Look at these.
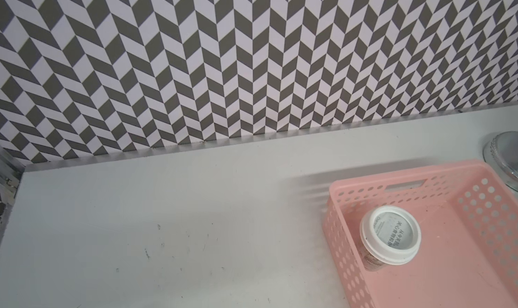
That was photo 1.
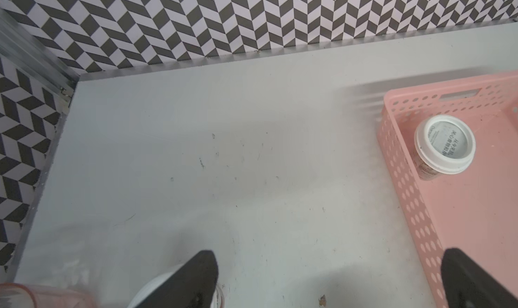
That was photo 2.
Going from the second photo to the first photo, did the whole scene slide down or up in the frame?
Down
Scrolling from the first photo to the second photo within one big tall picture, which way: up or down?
Down
